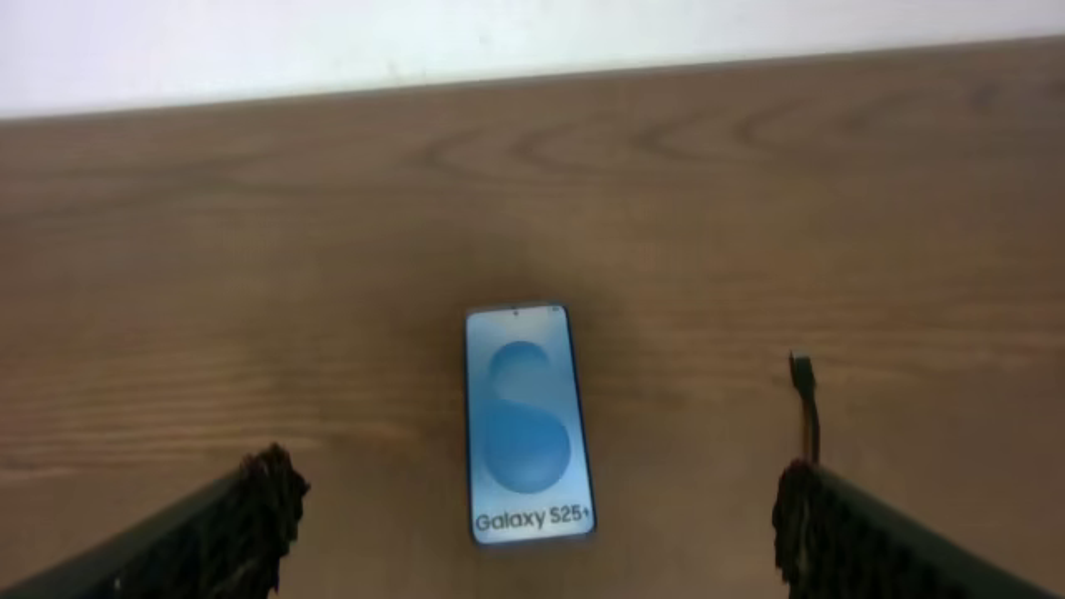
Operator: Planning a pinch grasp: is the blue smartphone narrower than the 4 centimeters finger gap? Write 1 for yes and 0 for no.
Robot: 0
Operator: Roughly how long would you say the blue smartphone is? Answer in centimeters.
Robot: 15.3 centimeters
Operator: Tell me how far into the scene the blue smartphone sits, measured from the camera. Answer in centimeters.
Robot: 33.1 centimeters
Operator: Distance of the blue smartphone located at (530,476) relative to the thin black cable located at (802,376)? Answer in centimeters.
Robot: 19.9 centimeters
